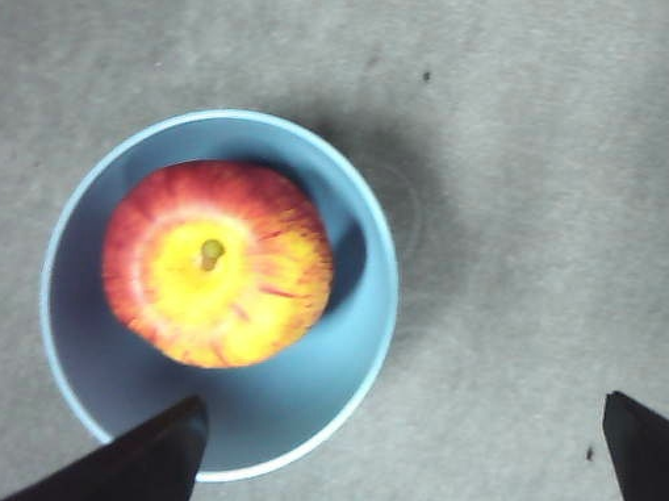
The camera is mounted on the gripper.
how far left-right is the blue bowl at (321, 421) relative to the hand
2.8 cm to the left

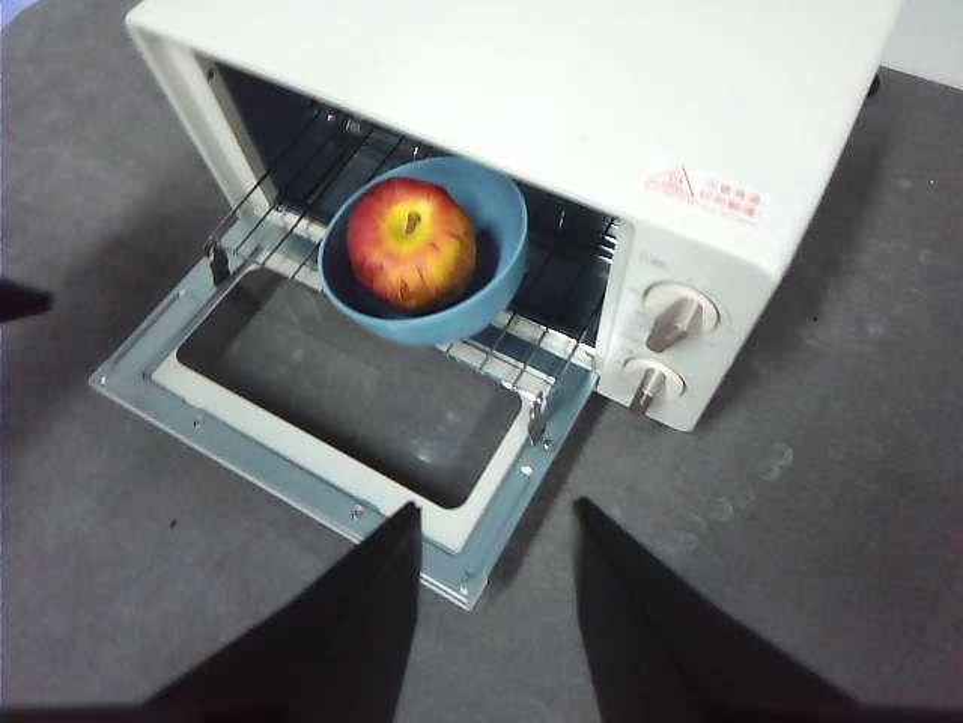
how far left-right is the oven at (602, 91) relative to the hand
5.0 cm to the right

